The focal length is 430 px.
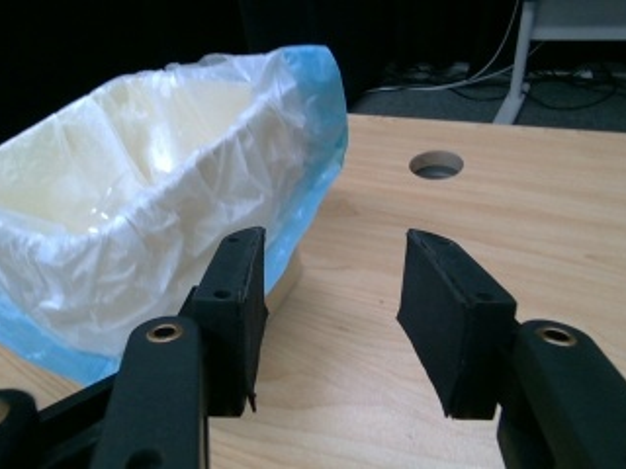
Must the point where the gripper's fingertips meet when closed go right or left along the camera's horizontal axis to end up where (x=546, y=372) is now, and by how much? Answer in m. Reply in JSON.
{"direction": "right", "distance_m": 0.028}

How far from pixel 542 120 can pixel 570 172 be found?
56.41 inches

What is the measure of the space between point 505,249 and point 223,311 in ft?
0.961

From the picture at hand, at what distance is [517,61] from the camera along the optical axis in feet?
5.231

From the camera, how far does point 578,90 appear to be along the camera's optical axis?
1713 mm

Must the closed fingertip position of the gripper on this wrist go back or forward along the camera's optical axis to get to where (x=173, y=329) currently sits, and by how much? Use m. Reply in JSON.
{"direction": "back", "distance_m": 0.043}

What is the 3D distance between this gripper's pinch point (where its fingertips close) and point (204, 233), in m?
0.109

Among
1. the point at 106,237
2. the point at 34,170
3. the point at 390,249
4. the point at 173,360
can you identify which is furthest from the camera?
the point at 390,249

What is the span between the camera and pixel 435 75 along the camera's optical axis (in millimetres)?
2004

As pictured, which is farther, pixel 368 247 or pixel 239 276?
pixel 368 247

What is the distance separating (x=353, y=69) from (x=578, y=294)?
5.550 feet

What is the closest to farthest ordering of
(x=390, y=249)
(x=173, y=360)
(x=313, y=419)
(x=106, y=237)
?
(x=173, y=360), (x=106, y=237), (x=313, y=419), (x=390, y=249)

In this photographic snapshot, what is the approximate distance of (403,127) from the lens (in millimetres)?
474

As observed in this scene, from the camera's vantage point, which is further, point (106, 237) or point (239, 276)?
point (106, 237)

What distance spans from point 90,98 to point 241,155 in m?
0.162

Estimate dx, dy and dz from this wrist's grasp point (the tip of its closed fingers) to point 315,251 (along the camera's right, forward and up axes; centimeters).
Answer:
(-0.3, 23.9, -0.7)

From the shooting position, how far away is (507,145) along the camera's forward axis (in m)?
0.415

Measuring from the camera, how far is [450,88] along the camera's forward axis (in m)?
1.903

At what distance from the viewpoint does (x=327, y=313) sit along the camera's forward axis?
0.302 m

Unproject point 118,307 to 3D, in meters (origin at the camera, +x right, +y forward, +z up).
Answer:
(-0.081, 0.174, -0.031)

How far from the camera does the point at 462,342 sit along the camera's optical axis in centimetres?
7.4

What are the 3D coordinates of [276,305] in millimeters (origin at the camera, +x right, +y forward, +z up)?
(-27, 309, -52)

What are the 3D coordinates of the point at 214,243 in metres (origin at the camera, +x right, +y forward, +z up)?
(-0.049, 0.209, -0.004)

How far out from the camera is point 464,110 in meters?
1.744

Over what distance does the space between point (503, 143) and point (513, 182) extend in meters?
0.065

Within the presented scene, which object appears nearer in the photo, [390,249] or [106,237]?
[106,237]

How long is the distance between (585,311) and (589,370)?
249mm
